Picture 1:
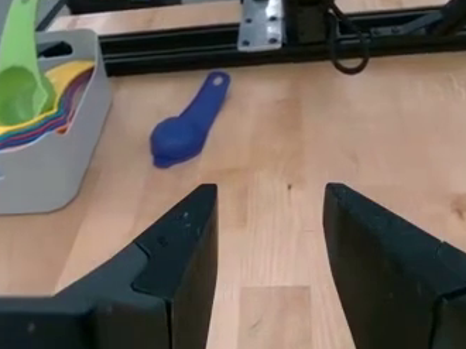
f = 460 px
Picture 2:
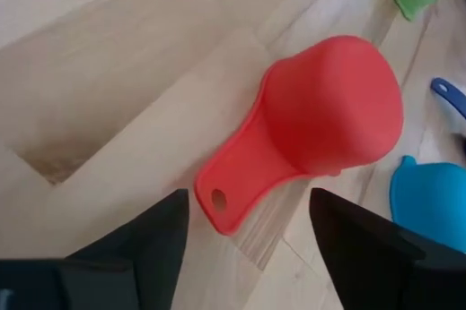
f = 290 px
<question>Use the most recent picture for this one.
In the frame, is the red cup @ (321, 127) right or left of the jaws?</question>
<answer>Right</answer>
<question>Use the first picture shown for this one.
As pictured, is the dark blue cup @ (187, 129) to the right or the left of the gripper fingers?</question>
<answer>Left</answer>
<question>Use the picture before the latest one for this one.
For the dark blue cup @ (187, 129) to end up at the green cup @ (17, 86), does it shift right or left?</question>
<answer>Left</answer>
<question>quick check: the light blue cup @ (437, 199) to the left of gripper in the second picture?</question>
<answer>Nope</answer>
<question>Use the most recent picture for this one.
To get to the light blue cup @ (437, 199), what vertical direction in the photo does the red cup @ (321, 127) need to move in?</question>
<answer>Down</answer>
